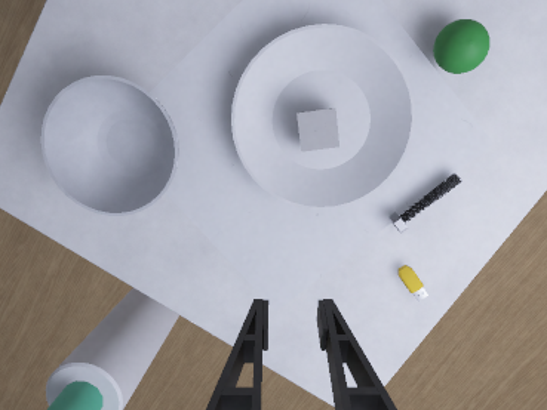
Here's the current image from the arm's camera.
From the camera's point of view, is the ball near column 461, row 46 more than 0.1 m away?

yep

The bolt near column 424, row 202 and the bowl near column 110, row 145: distance?

roughly 0.314 m

How far away does the bowl near column 110, row 145 sit from the point where this was shot?

roughly 0.397 m

In this image, is the surface at column 301, row 344 over 0.2 m away from the camera?

yep

Does the bolt near column 424, row 202 sit beyond the 0.88 m mark from the camera?

nope

If I'm looking through this camera, how far away is the cube near column 317, row 129?

roughly 0.345 m

